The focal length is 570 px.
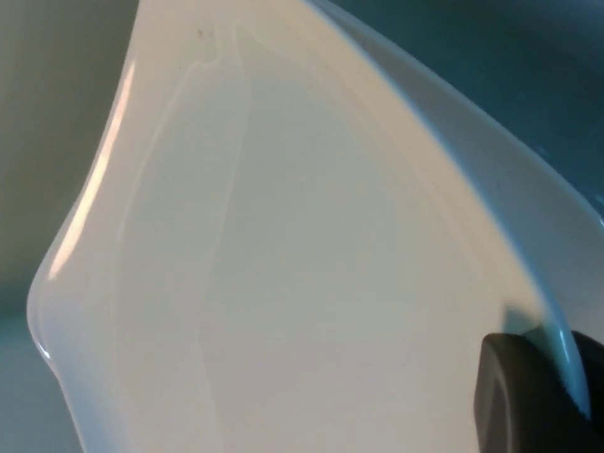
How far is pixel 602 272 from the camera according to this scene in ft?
0.73

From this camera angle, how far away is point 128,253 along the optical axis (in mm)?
279

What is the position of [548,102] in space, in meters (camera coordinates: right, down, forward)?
(0.100, -0.051, 0.232)

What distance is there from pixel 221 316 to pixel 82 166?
17.5 cm

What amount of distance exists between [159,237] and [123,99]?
71 millimetres

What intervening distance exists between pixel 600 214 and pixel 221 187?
153 mm

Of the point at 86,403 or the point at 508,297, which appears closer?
the point at 508,297

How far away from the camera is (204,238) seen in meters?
0.25

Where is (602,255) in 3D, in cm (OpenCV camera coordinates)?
(11.7, 1.1, 22.2)

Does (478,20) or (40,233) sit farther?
(40,233)

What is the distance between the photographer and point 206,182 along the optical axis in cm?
25.0

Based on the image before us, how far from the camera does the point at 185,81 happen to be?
0.25 m

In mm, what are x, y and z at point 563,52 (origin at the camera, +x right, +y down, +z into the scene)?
(104, -70, 228)

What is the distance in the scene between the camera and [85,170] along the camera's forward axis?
0.36 m

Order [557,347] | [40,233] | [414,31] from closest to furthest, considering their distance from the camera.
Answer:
[557,347]
[414,31]
[40,233]

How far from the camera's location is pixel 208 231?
0.820 feet

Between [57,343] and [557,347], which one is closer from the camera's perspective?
[557,347]

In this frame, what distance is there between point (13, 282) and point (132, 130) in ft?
0.60

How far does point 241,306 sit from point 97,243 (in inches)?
3.91

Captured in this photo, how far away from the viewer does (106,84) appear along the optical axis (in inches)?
13.09

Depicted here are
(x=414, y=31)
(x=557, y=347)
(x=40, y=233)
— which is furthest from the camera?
(x=40, y=233)

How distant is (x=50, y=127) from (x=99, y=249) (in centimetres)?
8.9

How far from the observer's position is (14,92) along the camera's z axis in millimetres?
304
